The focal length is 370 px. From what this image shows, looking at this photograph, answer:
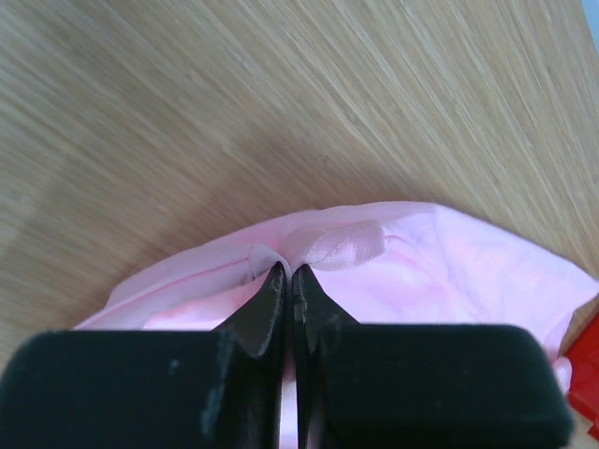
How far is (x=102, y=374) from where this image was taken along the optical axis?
3.1cm

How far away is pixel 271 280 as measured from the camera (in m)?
0.122

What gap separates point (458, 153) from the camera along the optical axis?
0.965 feet

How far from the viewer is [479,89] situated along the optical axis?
0.283m

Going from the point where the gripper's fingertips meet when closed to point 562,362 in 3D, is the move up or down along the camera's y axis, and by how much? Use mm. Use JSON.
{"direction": "down", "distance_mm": 156}

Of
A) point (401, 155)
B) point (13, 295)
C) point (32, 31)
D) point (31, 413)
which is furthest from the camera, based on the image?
point (401, 155)

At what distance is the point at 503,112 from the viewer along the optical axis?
0.989 ft

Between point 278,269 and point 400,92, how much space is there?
0.584ft

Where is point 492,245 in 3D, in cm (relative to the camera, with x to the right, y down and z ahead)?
(18.2, 1.8, 34.6)

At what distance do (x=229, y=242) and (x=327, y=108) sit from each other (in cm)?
10.5

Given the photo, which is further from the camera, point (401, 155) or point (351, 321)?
point (401, 155)

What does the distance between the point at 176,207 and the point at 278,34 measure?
0.378ft

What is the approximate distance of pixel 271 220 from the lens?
0.791 ft

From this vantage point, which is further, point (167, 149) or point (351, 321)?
point (167, 149)

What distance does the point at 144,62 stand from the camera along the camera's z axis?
0.185 metres

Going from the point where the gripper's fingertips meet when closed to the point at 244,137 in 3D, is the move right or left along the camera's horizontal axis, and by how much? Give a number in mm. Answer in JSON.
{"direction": "left", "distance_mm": 30}

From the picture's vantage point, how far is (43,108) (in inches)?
6.82

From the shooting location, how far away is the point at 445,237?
1.034 ft

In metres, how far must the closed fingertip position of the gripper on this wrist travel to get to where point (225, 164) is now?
0.097

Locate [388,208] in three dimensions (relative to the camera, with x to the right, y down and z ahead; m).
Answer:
(0.067, -0.014, 0.280)

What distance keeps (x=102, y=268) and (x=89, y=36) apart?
0.119 meters

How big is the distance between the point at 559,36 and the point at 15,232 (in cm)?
41.2

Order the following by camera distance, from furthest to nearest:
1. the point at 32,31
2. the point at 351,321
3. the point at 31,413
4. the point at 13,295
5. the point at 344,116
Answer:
the point at 344,116 → the point at 13,295 → the point at 32,31 → the point at 351,321 → the point at 31,413

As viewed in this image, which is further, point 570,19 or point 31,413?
point 570,19

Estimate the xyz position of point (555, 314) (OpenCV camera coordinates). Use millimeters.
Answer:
(304, 105, 433)

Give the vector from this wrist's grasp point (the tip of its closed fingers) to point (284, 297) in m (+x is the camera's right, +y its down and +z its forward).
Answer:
(-0.001, 0.003, -0.039)

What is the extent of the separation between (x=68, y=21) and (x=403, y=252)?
265mm
